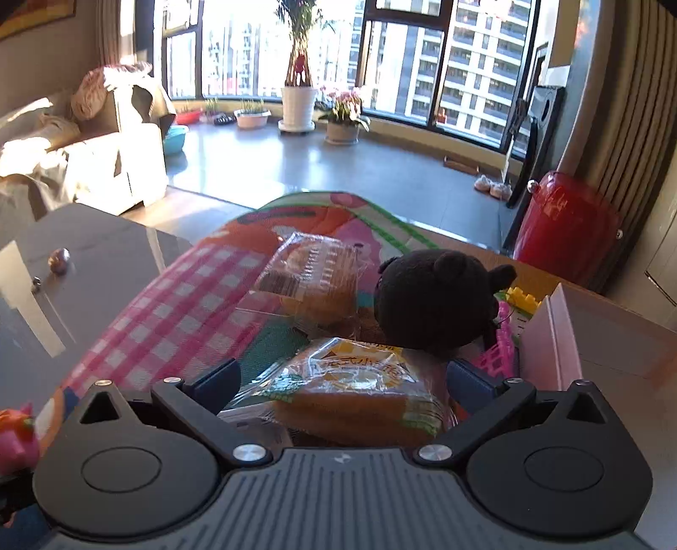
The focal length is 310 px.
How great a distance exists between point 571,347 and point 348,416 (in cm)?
13.7

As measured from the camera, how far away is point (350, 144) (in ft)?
8.24

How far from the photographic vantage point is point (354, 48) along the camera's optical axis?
2457 millimetres

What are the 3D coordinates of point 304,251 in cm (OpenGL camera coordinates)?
(-3.0, 2.8, -23.3)

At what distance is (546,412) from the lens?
0.242 feet

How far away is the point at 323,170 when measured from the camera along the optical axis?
2019mm

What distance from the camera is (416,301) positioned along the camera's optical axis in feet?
0.59

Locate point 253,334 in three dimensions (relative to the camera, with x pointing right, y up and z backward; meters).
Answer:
(-0.066, -0.033, -0.221)

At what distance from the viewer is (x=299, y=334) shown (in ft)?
0.74

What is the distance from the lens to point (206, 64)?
2804mm

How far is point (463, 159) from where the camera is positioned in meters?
2.44

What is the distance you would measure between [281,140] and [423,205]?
1457 millimetres

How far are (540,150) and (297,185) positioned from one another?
1.33 metres

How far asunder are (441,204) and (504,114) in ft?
5.04

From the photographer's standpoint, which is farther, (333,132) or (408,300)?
(333,132)

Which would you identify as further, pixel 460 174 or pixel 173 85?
pixel 173 85

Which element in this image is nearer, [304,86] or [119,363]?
[119,363]

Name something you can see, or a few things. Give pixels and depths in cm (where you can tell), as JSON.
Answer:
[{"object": "red container", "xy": [562, 227], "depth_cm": 62.7}, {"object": "pink box", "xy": [550, 347], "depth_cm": 17.6}, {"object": "pink basket", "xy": [502, 351], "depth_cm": 17.7}, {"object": "wrapped bread packet", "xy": [355, 393]}, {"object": "yellow brick", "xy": [522, 299], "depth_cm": 27.6}, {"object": "black plush toy", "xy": [436, 301], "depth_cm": 17.7}]
